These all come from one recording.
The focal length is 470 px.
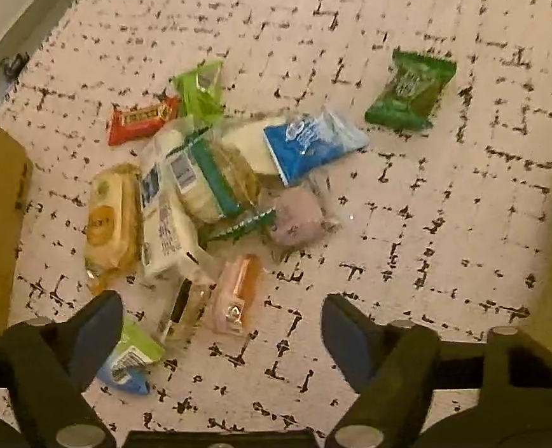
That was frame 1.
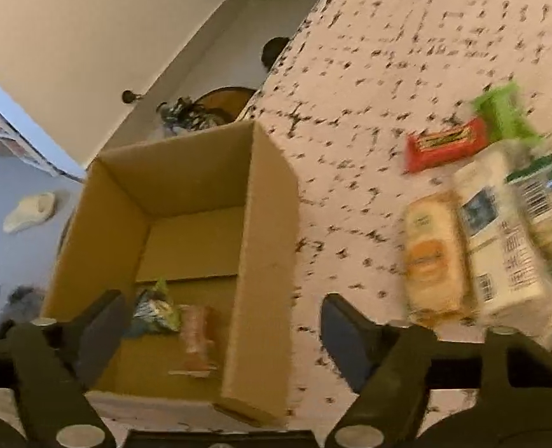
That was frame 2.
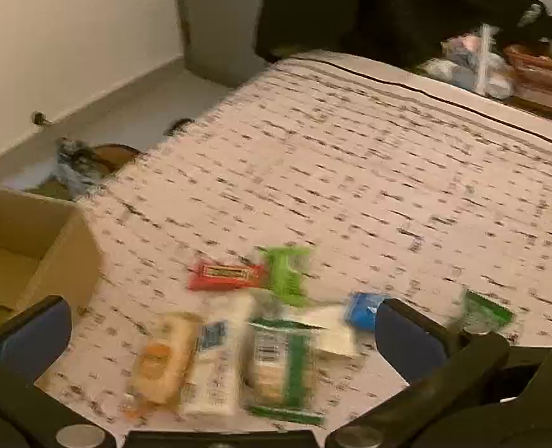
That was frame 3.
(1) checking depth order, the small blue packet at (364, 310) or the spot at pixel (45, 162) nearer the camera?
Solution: small blue packet at (364, 310)
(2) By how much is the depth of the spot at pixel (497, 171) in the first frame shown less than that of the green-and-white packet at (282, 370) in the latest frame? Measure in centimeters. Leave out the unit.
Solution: 5.0
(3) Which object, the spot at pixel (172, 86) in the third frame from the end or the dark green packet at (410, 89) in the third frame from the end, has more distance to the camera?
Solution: spot at pixel (172, 86) in the third frame from the end
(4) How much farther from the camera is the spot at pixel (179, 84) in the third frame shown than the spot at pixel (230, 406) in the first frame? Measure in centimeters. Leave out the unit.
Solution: 140.1
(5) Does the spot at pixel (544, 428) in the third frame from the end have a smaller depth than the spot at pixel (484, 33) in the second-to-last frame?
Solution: yep
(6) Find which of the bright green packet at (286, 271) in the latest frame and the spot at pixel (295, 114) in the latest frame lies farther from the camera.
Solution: spot at pixel (295, 114) in the latest frame
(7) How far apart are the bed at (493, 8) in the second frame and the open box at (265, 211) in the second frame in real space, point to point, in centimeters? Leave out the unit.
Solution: 31.4
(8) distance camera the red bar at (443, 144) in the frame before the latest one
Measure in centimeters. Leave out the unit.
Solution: 33.6
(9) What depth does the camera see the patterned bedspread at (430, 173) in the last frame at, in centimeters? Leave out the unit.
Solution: 51.8
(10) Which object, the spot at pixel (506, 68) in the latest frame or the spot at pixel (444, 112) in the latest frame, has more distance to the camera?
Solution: spot at pixel (506, 68) in the latest frame
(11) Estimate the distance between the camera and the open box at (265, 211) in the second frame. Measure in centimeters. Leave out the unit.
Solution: 29.9
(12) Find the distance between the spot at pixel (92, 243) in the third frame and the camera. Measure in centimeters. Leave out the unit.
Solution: 39.9
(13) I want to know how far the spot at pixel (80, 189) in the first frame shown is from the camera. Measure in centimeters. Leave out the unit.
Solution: 37.6
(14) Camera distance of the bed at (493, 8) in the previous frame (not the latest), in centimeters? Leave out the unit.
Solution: 39.6
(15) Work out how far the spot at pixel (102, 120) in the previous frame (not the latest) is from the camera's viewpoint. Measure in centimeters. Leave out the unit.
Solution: 130.4
